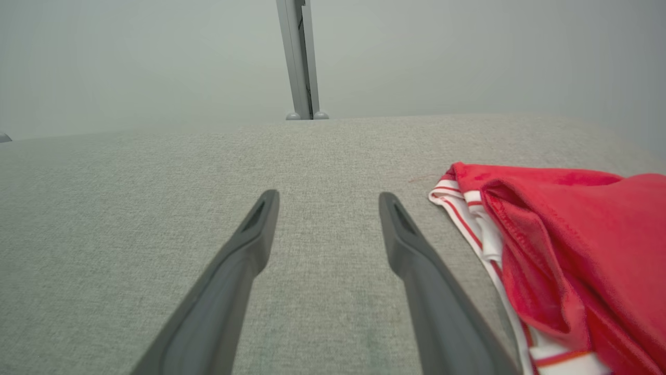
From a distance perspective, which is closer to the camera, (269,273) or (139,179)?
(269,273)

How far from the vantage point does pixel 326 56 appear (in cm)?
55.2

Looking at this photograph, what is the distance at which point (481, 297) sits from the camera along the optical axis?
143 mm

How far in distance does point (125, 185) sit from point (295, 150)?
0.169 m

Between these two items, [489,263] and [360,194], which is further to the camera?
[360,194]

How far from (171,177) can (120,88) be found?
0.581 m

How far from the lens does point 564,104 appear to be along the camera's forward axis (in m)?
0.555

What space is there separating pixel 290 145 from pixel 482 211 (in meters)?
0.198

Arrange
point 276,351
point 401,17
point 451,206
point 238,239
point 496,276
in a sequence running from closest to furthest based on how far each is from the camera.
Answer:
point 238,239 → point 276,351 → point 496,276 → point 451,206 → point 401,17

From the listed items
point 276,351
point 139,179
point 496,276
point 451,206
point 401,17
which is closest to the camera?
point 276,351

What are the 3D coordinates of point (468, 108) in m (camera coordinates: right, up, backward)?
(0.320, 0.179, -0.592)

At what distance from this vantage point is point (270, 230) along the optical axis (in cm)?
8.9

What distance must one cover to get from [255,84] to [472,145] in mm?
508

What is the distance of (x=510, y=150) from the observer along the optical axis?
0.833ft

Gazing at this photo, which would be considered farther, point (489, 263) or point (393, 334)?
point (489, 263)

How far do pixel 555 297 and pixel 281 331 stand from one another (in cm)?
13.7

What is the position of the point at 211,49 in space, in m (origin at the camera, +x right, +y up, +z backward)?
(-0.266, 0.299, -0.556)

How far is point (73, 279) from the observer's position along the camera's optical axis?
0.164 m

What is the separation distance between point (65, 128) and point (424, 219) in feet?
3.349

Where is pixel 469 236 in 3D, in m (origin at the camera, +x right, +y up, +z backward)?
(0.094, -0.035, -0.173)

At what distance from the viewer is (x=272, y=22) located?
518 mm

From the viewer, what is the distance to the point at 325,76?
580 mm

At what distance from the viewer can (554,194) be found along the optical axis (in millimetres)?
144
